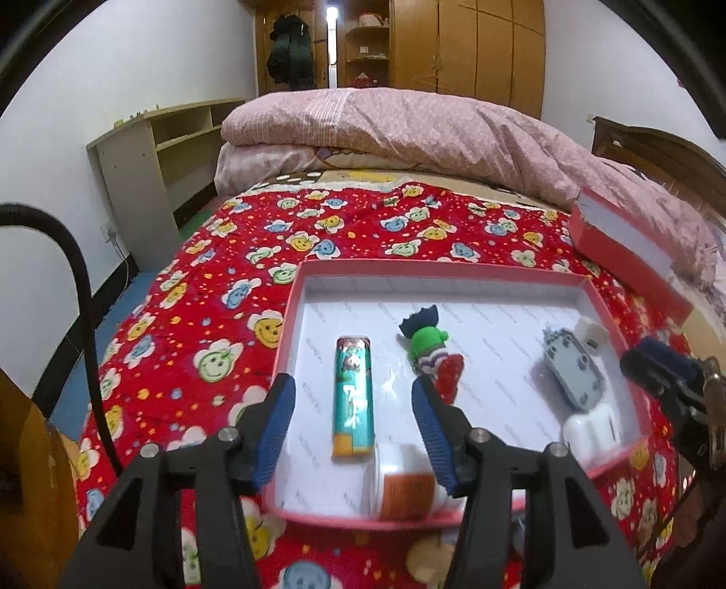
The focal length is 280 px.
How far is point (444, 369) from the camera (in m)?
0.155
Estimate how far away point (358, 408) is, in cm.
15.5
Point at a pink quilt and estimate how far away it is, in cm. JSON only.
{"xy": [408, 131], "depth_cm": 53.3}
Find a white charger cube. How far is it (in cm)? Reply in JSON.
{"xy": [590, 333], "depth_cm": 16.4}
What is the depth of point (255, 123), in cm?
52.8
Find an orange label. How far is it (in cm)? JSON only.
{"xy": [403, 480], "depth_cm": 10.3}
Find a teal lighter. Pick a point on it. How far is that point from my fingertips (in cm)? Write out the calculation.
Where the fingertips would meet: at (351, 382), depth: about 13.1 cm
Teal lighter: at (354, 398), depth: about 15.9 cm
Forward = object depth - fingertip depth = 15.9 - 13.1 = 2.8 cm
Right of the fingertips: about 0.2 cm
Down from the fingertips: about 1.8 cm
Total distance = sqrt(forward^2 + right^2 + down^2) = sqrt(2.8^2 + 0.2^2 + 1.8^2) = 3.3 cm
